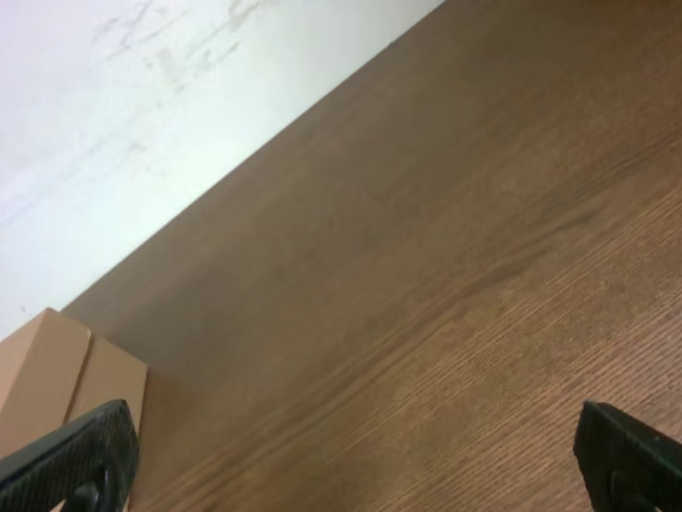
How much do the fingers need to go left or right to get in line with the box at (53,371)? Use a full sentence.
Answer:
The off-center distance of the box at (53,371) from the gripper centerline is 22.0 centimeters to the left.
Tell me whether the jaws would still fall short of the box at (53,371) once pushed 10 centimeters along their axis. Reply YES or NO.
Answer:
YES
